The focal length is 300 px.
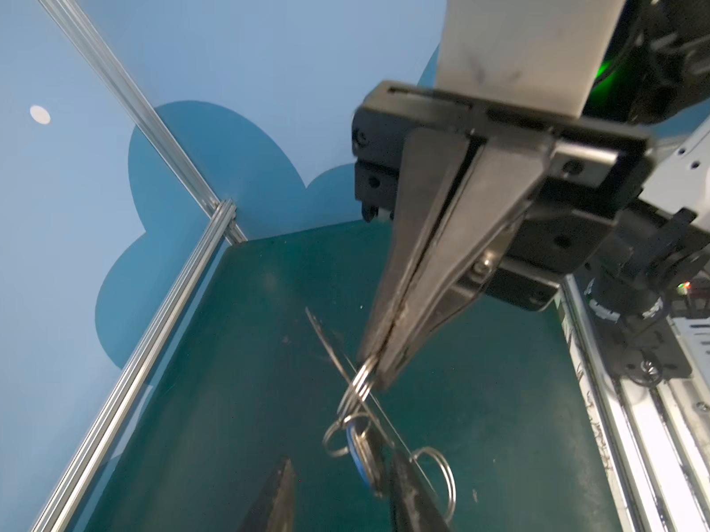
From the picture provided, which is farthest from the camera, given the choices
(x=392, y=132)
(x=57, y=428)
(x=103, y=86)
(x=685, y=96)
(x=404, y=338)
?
(x=103, y=86)

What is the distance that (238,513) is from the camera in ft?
1.21

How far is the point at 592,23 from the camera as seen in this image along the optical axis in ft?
0.34

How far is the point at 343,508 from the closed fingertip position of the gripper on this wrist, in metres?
0.34

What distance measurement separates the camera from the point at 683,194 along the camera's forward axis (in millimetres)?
304

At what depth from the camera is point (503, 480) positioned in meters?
0.32

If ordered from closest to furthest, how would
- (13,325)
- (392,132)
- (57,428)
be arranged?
(392,132) → (13,325) → (57,428)

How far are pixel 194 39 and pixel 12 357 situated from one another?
0.54 metres

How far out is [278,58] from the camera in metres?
0.54

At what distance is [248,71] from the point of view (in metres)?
0.56

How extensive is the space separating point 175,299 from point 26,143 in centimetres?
31.2

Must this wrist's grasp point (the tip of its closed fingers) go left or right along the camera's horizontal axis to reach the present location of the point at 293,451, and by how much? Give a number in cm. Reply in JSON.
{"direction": "left", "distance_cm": 8.2}

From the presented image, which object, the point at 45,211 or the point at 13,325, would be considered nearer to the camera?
the point at 13,325

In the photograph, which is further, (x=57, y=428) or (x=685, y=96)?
(x=57, y=428)

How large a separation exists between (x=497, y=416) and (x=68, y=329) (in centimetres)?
64.9

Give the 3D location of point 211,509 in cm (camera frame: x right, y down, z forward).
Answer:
(-20.2, 31.9, 38.2)

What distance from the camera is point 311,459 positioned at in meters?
0.39

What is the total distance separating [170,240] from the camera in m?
0.65

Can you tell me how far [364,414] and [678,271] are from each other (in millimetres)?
365

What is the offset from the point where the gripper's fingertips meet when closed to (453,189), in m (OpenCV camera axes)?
(0.042, -0.084, 0.026)

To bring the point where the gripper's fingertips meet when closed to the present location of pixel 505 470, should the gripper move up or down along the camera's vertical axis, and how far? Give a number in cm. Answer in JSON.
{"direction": "down", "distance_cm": 15.7}

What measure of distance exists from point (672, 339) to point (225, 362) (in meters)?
0.64

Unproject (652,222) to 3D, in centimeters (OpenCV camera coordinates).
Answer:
(28.3, -3.8, 30.5)

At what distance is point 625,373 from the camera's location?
0.35 meters

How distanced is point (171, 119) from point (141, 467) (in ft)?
2.05

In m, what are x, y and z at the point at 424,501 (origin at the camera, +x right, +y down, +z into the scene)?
(0.017, 0.053, 0.068)
